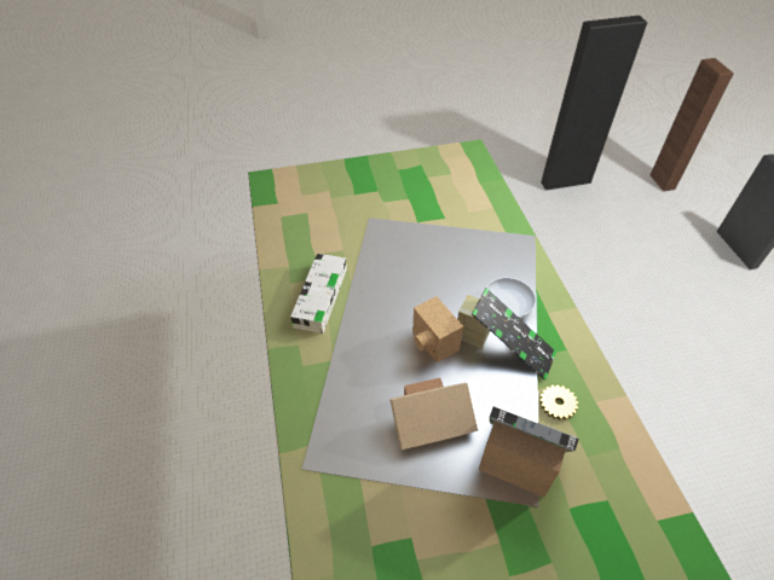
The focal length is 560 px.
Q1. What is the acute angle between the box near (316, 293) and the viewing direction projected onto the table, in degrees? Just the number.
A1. 13

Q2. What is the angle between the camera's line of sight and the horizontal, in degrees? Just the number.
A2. 50

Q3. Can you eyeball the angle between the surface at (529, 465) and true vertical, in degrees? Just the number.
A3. 1

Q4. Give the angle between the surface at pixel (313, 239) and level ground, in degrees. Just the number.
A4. 0

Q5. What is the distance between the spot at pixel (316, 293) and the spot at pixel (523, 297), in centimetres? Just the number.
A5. 39.3

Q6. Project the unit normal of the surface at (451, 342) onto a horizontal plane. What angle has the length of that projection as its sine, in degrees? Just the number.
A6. 90

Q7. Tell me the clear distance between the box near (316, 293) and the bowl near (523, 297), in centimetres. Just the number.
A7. 27.6

